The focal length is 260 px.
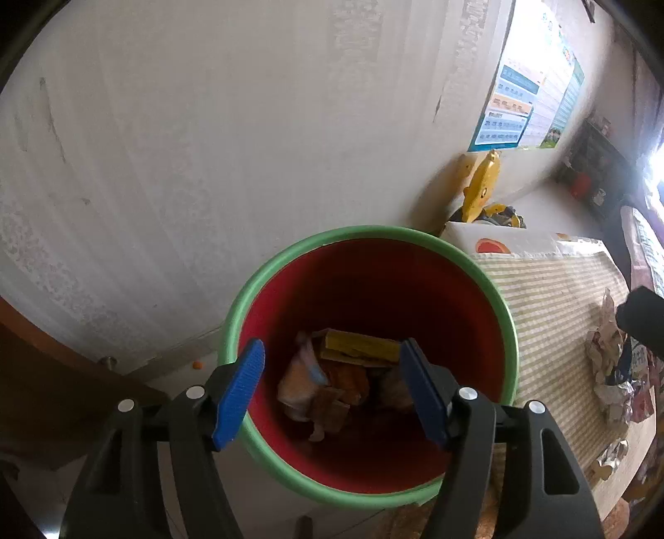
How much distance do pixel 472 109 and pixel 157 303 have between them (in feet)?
2.554

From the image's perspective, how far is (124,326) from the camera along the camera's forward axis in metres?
0.374

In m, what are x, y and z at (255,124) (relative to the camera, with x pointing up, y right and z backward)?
(0.193, -0.096, -0.264)

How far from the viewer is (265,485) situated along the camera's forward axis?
1.578 ft

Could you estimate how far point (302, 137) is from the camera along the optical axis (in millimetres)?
317

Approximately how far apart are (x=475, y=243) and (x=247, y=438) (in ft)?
1.012

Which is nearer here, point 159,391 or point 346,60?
point 346,60

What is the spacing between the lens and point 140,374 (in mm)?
513

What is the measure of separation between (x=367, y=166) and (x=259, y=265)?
27.8 cm

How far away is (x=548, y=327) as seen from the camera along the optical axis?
221mm

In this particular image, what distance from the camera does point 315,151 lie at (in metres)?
0.347

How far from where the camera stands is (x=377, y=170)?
17.79 inches

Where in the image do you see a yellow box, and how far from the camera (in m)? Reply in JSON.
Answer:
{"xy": [359, 347], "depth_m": 0.343}

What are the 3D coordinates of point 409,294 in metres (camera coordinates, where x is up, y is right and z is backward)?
(-0.017, 0.088, -0.283)

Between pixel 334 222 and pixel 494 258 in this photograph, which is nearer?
pixel 494 258

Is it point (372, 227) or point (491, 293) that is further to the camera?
point (372, 227)

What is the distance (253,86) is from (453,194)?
0.665 meters

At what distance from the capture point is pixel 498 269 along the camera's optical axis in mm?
258
